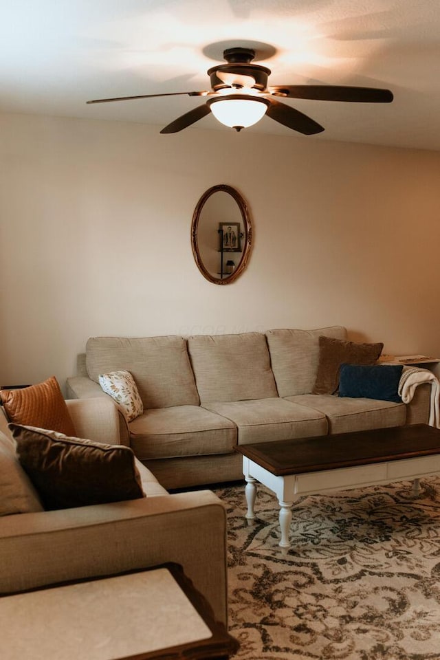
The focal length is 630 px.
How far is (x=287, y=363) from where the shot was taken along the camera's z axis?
4.86 metres

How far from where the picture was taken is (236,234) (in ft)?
16.4

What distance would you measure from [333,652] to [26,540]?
1222 millimetres

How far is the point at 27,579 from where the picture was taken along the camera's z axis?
1.75 m

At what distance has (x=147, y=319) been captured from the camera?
4.74 m

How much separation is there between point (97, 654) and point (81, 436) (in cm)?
194

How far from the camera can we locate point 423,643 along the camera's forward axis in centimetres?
232

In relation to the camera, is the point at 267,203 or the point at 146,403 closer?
the point at 146,403

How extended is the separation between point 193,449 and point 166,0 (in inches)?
95.2

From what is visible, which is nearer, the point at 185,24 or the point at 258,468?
the point at 185,24

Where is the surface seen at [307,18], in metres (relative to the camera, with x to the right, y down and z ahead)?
(0.38, -1.34, 2.68)

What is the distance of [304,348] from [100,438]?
2140 mm

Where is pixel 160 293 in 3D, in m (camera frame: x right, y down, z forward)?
(-0.45, -0.28, 4.77)

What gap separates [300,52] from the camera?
3.12 m

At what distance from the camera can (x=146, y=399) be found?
14.2ft

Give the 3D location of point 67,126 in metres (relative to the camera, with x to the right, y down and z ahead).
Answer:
(-1.07, -1.43, 4.40)

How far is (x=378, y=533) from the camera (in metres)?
3.31

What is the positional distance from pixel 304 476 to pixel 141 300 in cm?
213

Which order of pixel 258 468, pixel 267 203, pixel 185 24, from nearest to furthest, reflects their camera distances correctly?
pixel 185 24
pixel 258 468
pixel 267 203

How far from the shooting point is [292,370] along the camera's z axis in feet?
15.9

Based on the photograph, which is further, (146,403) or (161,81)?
(146,403)

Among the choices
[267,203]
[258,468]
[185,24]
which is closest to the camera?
[185,24]

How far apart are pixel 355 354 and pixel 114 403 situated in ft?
7.05
